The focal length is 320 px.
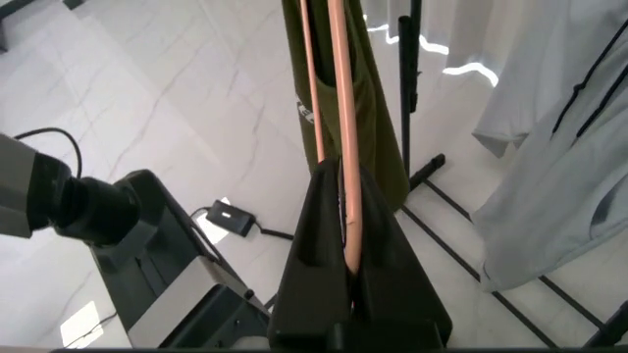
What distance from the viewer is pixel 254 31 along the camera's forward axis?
2024 millimetres

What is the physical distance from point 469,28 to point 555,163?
1087 millimetres

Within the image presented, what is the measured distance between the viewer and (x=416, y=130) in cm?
138.8

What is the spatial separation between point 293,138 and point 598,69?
1233 millimetres

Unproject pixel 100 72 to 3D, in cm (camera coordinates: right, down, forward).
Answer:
(-156.0, -76.4, 232.6)

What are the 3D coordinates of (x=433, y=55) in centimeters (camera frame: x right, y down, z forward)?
(59.3, -59.0, 155.7)

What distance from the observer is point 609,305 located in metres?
0.931

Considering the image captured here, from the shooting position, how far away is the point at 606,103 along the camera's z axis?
1.196 feet

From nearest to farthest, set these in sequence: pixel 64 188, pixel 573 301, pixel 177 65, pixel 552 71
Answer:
pixel 64 188 → pixel 552 71 → pixel 573 301 → pixel 177 65

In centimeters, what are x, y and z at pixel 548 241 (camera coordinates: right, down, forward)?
(36.0, 10.1, 48.2)

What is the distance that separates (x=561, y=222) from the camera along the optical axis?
0.436 metres

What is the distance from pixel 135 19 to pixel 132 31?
0.528ft

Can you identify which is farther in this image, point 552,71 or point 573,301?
point 573,301

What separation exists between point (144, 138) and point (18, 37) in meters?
2.420

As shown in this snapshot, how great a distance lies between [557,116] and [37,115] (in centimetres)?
298.5

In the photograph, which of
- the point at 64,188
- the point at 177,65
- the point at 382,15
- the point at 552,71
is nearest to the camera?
the point at 64,188

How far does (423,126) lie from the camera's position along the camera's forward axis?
138.7 cm

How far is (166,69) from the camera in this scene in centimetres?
209.6

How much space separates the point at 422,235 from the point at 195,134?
1.258 metres

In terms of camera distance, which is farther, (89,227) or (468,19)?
(468,19)

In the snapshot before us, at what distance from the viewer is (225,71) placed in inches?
75.55

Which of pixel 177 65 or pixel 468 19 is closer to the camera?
pixel 468 19

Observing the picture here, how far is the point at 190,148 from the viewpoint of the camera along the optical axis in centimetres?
168.9
